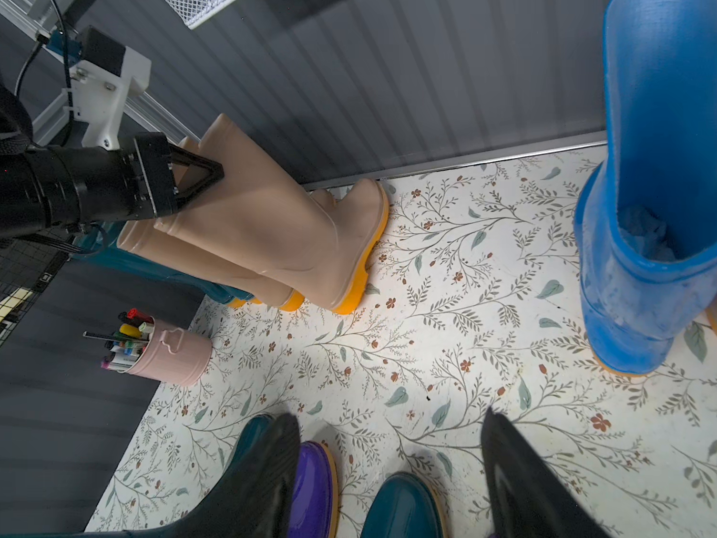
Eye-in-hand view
For the beige boot near (254, 219), what's the left/right correction for the gripper? Don't use digits. Answer: Left by seventeen centimetres.
Report the distance the beige boot near (254, 219) lies ahead of the fingertips along the gripper's heading. Don't use digits. Answer: Thirty centimetres.
